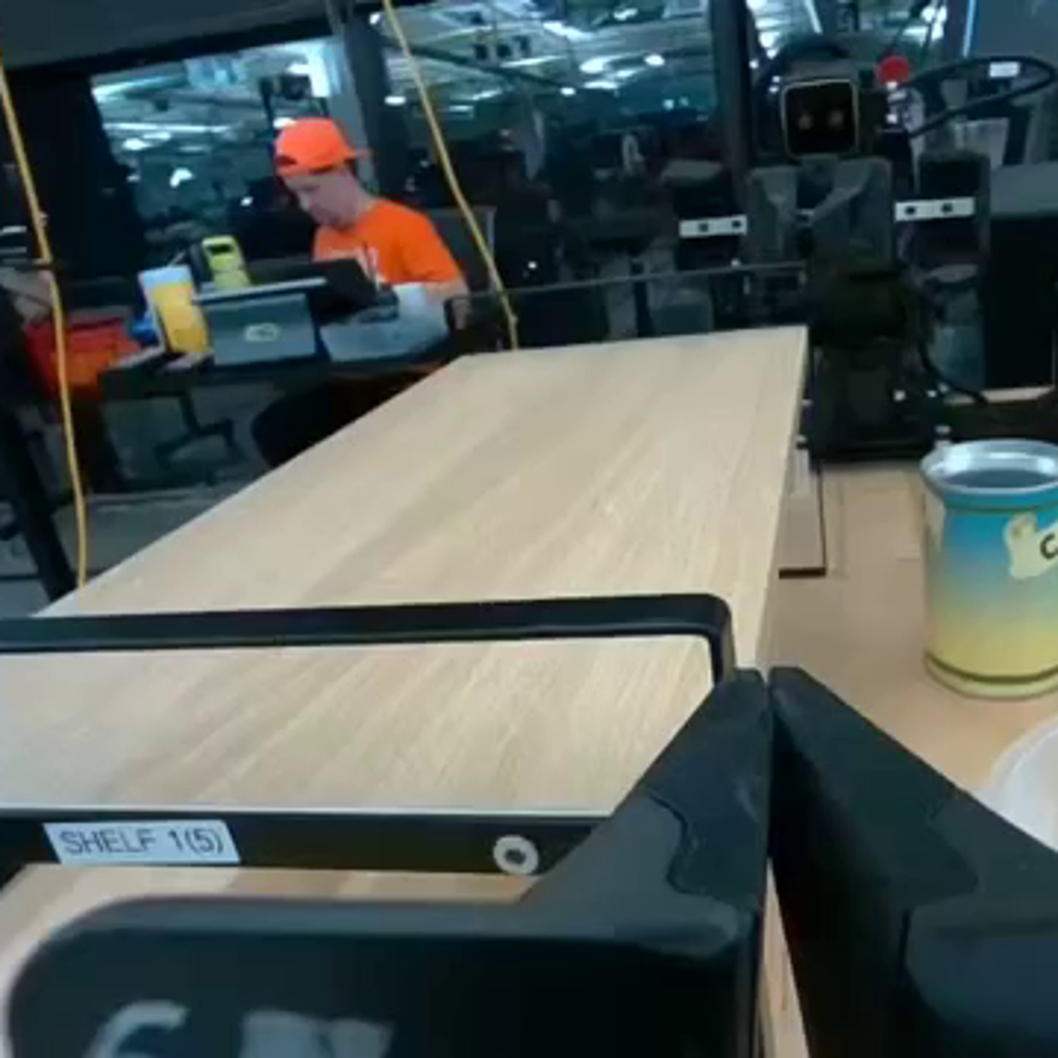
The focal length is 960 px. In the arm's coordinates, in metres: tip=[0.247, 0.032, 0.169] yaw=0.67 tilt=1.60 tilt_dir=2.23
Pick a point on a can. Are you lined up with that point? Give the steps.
Can: at (997, 483)
Going straight down, the gripper lands at: (775, 948)
Gap right in the picture ≈ 0.122 m
Gap up in the picture ≈ 0.289 m
Picture right, in the arm's axes = (cos(yaw), sin(yaw)) = (cos(0.67), sin(0.67)) = (0.784, 0.621)
Picture up, in the arm's axes = (-sin(yaw), cos(yaw)) = (-0.621, 0.784)
Move = gap right × picture right + gap up × picture up = 0.122 × (0.784, 0.621) + 0.289 × (-0.621, 0.784) = (-0.084, 0.302) m
Target = tip + move = (0.247, 0.032) + (-0.084, 0.302) = (0.163, 0.334) m
Length of the move = √((-0.084)² + 0.302²) = 0.313 m
Lined up (within 0.02 m)? 0.313 ≥ 0.02, so no
